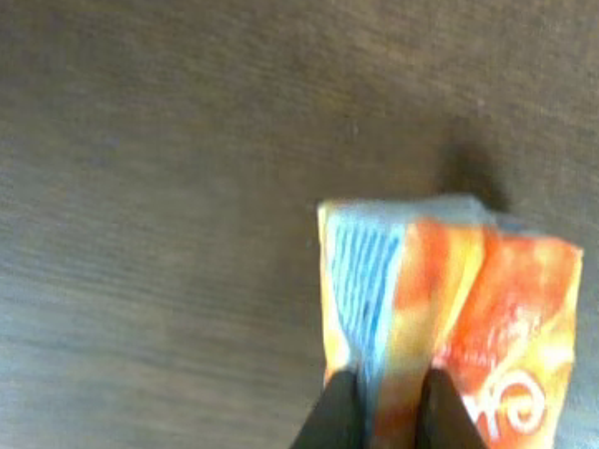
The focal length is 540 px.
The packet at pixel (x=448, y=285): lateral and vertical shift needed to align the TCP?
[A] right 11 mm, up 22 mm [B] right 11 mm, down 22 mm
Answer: A
